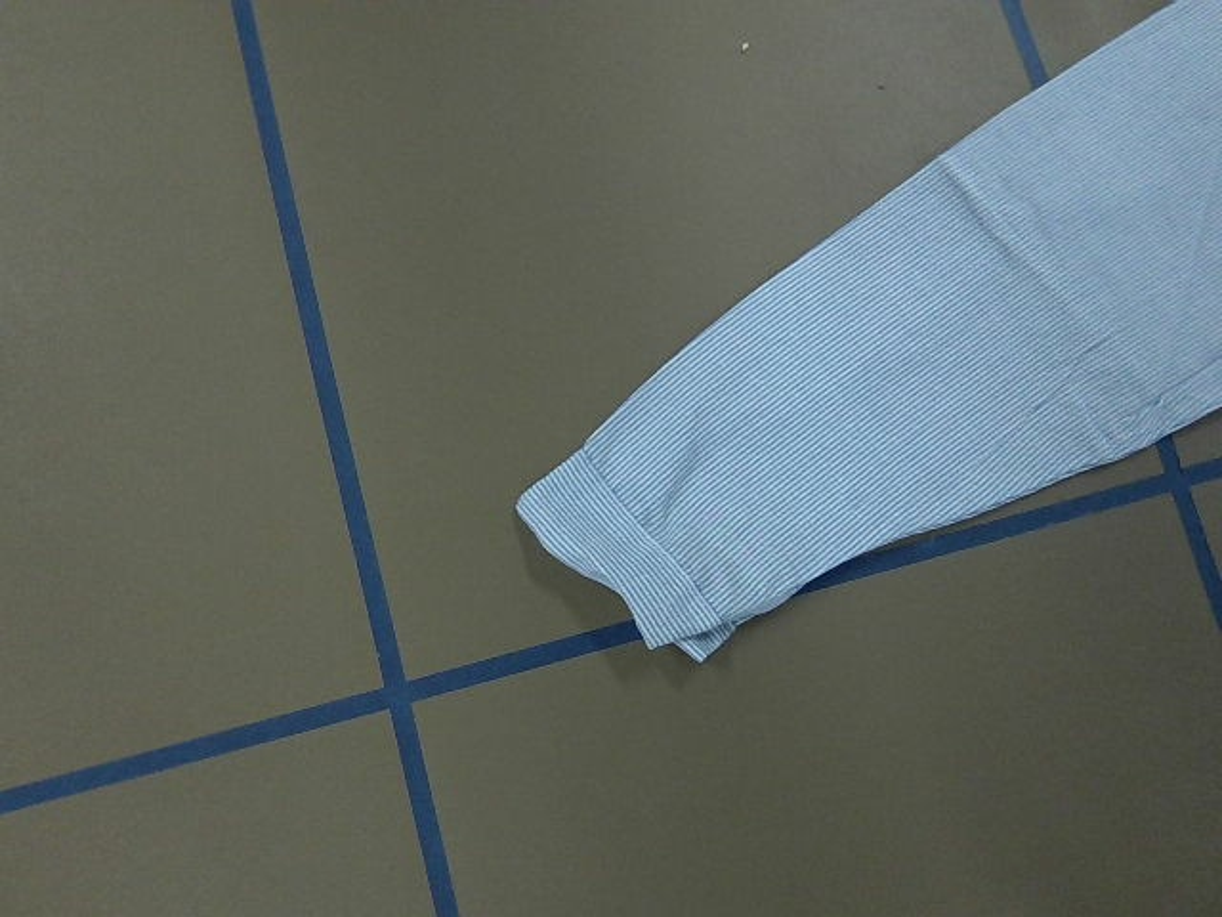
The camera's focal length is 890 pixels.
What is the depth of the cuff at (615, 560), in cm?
42.0
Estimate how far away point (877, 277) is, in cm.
45.6
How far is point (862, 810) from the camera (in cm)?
42.0
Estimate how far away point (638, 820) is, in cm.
41.4
